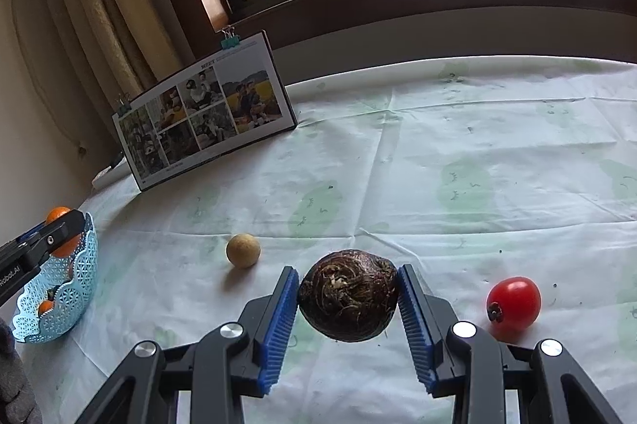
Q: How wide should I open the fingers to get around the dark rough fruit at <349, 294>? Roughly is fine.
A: Roughly 4 cm
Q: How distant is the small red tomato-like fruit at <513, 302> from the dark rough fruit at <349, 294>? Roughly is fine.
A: Roughly 8 cm
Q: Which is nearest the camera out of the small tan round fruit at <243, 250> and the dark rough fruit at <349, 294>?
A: The dark rough fruit
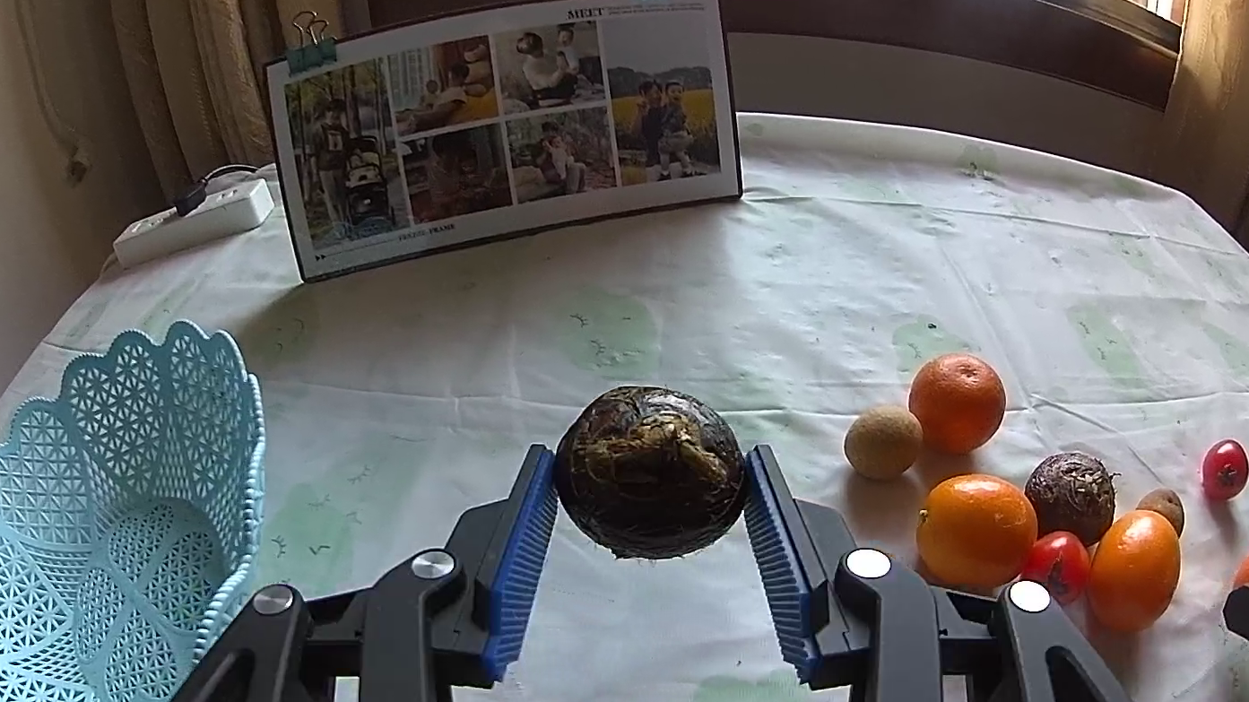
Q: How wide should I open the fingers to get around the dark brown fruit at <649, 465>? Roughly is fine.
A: Roughly 4 cm
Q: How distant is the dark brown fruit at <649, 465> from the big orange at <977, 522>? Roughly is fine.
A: Roughly 11 cm
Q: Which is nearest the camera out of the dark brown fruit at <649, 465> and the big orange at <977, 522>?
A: The dark brown fruit
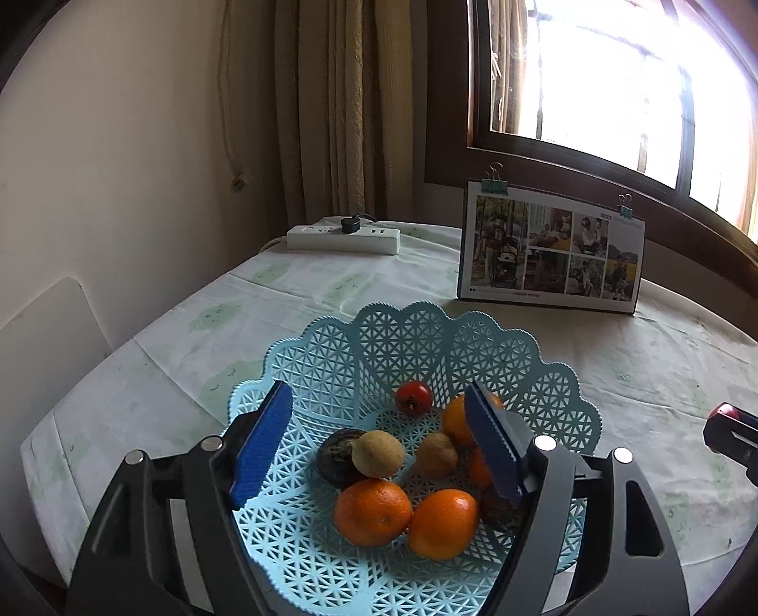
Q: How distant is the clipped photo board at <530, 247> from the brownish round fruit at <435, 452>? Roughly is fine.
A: Roughly 27 cm
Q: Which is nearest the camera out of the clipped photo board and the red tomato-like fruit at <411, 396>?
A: The red tomato-like fruit
